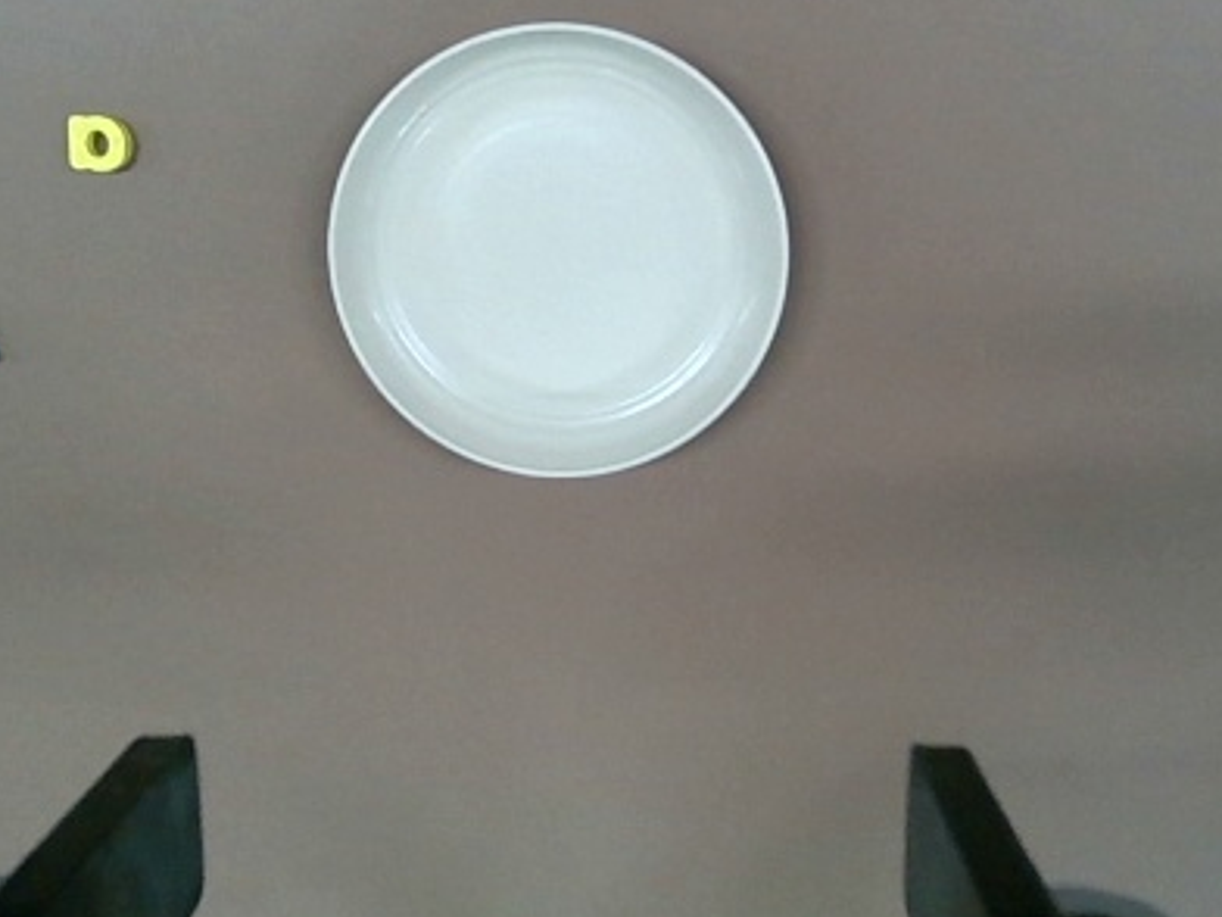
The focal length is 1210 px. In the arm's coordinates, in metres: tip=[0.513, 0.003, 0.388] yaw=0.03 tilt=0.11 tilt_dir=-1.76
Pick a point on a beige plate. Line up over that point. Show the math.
Beige plate: at (556, 247)
Spot straight below the gripper: (630, 277)
Offset right in the image ~ -0.033 m
Offset up in the image ~ 0.014 m
Image right, in the arm's axes = (cos(yaw), sin(yaw)) = (cos(0.03), sin(0.03)) = (1.000, 0.030)
Image up, in the arm's axes = (-sin(yaw), cos(yaw)) = (-0.030, 1.000)
Move = offset right * image right + offset up * image up = -0.033 * (1.000, 0.030) + 0.014 * (-0.030, 1.000) = (-0.033, 0.013) m
Goal = tip + move = (0.513, 0.003) + (-0.033, 0.013) = (0.480, 0.016) m
Length of the move = sqrt((-0.033)**2 + 0.013**2) = 0.035 m
Lined up already (within 0.02 m)? 0.035 >= 0.02, so no
